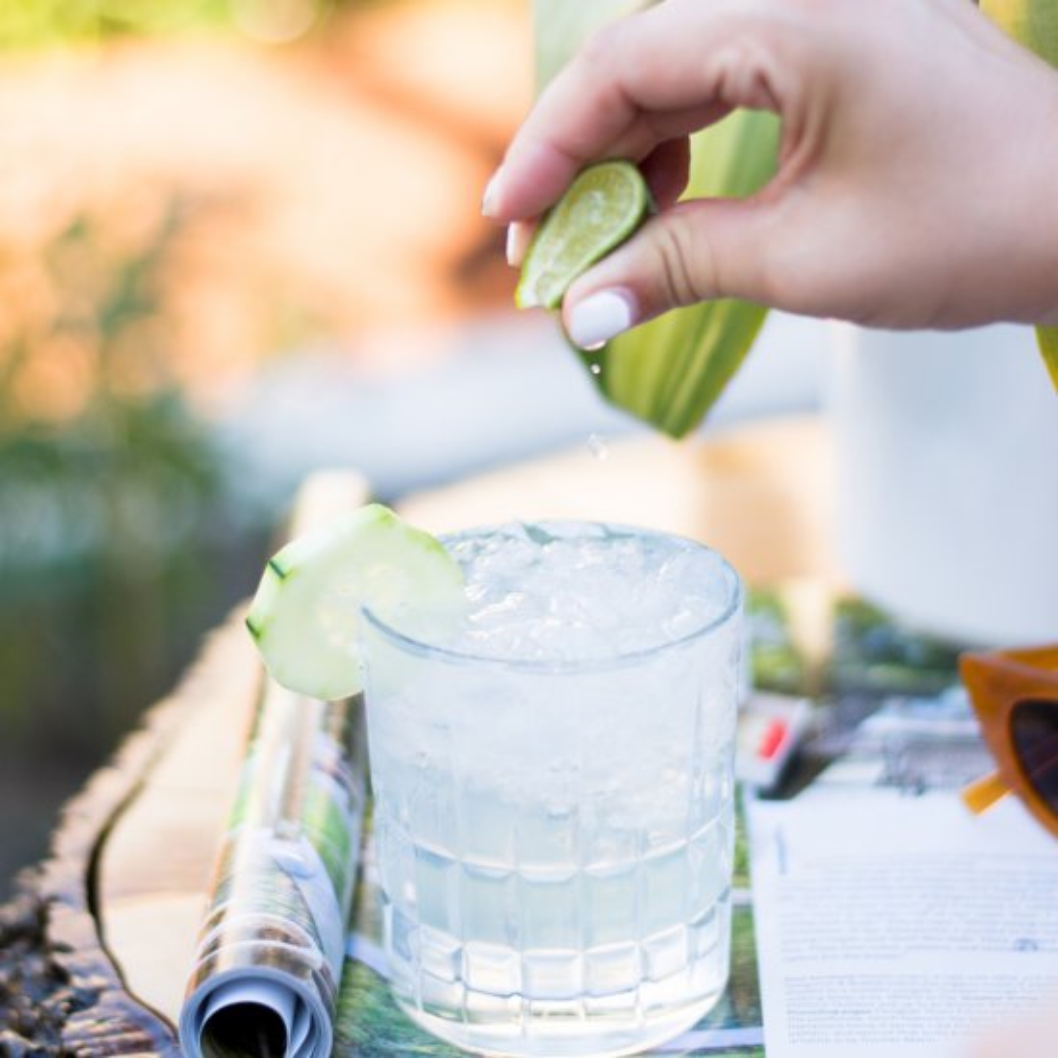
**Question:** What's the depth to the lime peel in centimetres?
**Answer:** I'd say 54.5 cm.

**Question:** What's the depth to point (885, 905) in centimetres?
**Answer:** I'd say 55.1 cm.

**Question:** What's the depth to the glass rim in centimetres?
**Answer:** I'd say 48.3 cm.

